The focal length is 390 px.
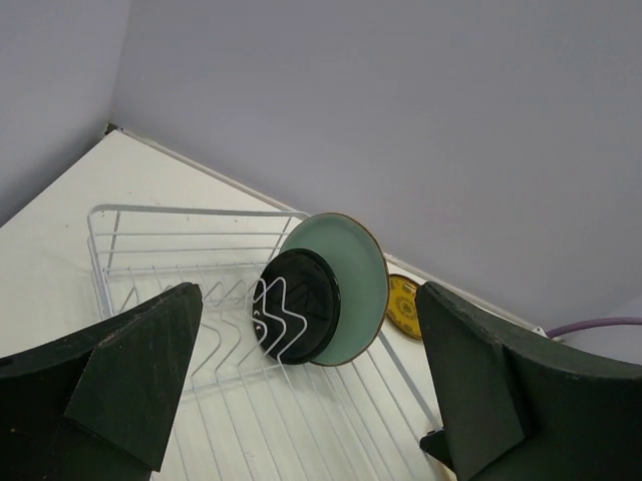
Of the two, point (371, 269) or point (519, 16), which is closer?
point (371, 269)

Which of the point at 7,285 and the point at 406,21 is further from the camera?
the point at 406,21

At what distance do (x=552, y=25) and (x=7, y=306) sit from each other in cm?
78.8

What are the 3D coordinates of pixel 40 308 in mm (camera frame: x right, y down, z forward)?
(-307, 67, 421)

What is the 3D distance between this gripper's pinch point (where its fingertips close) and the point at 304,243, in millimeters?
383

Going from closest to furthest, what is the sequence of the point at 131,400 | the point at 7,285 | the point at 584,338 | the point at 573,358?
the point at 573,358 < the point at 131,400 < the point at 7,285 < the point at 584,338

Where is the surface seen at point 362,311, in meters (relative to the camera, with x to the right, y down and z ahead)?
(0.046, 0.077, 0.466)

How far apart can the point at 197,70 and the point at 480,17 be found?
0.449 metres

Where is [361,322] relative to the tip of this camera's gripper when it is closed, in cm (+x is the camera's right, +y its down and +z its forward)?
(5.1, 7.4, 31.6)

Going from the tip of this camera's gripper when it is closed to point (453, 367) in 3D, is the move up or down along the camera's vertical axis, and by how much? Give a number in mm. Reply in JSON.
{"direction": "down", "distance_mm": 18}

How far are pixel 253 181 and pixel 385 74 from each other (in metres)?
0.318

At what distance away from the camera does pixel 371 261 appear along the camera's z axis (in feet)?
1.533

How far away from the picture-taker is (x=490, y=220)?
80.0 cm

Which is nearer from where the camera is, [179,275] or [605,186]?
[179,275]

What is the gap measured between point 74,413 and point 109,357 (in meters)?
0.014

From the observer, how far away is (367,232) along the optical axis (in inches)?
18.77

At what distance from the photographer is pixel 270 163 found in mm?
749

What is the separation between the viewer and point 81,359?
0.255 feet

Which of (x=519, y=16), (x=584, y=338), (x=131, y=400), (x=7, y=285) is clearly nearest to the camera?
(x=131, y=400)

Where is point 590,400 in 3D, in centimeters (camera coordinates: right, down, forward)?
(3.7, 2.2, 5.4)

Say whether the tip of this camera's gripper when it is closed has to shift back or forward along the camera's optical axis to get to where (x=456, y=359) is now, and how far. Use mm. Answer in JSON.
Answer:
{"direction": "back", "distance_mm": 41}

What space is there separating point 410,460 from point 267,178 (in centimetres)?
53.9

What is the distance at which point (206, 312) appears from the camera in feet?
1.724

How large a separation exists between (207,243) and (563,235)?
0.710 meters

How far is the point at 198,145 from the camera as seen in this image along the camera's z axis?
2.408 ft

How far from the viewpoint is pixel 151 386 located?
108mm

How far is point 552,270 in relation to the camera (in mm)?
872
